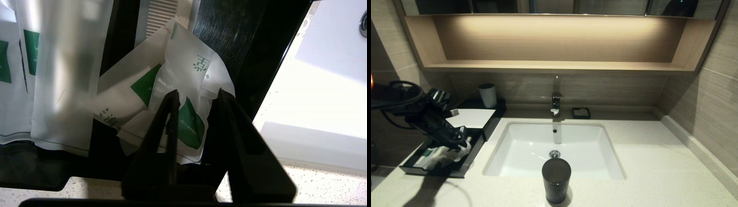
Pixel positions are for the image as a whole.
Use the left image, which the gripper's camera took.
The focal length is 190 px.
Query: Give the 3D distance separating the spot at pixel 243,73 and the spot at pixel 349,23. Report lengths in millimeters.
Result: 304 millimeters
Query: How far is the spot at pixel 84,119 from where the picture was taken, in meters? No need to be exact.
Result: 0.15 meters
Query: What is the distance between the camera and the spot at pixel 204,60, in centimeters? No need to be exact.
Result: 13 centimeters
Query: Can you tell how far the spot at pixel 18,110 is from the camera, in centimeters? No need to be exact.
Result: 14 centimeters
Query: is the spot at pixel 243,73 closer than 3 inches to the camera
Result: nope
